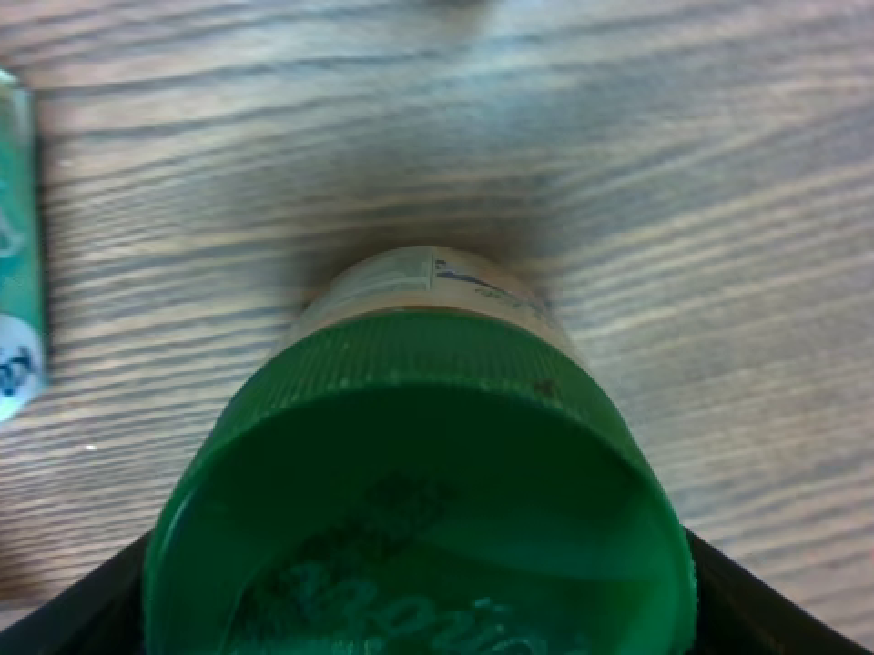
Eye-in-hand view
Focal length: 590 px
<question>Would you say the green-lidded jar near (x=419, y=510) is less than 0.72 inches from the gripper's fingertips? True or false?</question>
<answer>false</answer>
